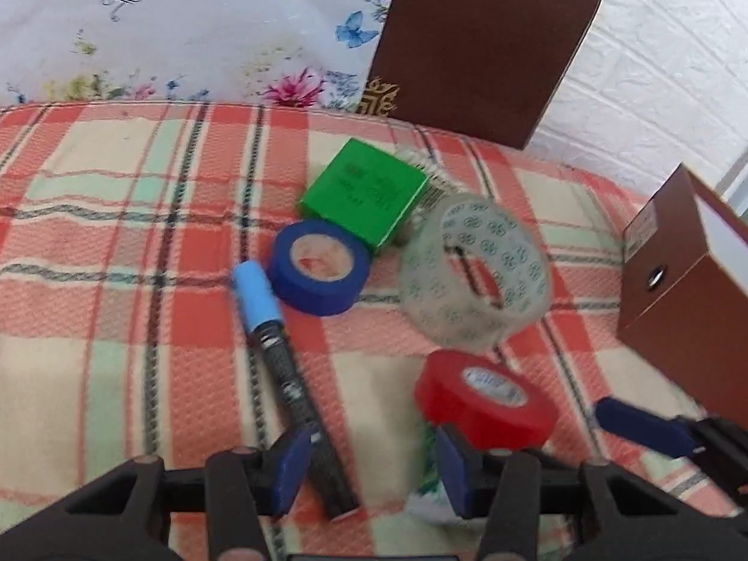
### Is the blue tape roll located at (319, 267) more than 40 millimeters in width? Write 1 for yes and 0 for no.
1

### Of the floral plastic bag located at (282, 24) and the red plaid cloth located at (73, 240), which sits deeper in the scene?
The floral plastic bag

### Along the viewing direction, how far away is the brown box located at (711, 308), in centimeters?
24.7 centimeters

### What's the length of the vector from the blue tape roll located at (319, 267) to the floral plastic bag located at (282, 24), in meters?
0.241 meters

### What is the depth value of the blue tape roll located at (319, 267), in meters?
0.239 meters

